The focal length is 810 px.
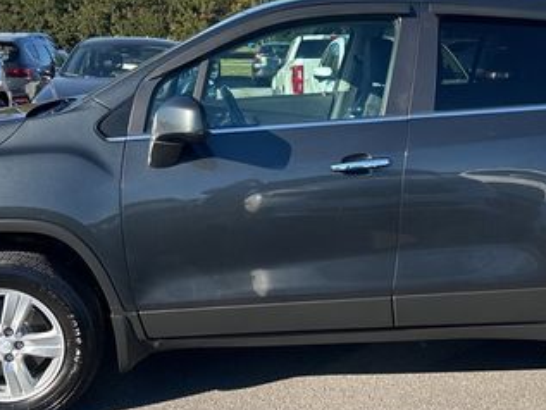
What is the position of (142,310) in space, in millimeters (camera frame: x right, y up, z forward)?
(-566, -460, 3531)

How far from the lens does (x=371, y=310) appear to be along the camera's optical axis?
3573 millimetres

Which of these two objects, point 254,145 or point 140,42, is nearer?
point 254,145

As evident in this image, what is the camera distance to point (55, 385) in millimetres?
3568

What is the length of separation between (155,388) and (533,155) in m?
2.10

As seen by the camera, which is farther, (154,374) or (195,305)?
(154,374)

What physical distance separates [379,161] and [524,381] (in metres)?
1.45

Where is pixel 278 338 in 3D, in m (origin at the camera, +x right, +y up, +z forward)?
(0.02, -0.60, 3.65)

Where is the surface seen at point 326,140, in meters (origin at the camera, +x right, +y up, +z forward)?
(0.23, 0.28, 3.47)

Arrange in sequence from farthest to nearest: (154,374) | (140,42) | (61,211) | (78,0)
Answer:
(78,0)
(140,42)
(154,374)
(61,211)

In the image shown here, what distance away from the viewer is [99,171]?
3442 mm

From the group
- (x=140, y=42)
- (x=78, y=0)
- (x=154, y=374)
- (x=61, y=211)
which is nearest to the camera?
(x=61, y=211)

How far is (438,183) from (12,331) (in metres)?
1.95

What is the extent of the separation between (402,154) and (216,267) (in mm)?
938

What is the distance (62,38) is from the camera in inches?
1798

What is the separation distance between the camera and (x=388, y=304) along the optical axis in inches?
140

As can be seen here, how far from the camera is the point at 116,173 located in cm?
344

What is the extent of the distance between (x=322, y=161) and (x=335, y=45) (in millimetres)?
648

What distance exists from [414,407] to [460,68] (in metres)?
1.57

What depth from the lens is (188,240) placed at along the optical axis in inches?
136

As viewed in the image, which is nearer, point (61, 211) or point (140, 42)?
point (61, 211)

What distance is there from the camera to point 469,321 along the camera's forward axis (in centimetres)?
363

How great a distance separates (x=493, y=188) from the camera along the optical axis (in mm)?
3471
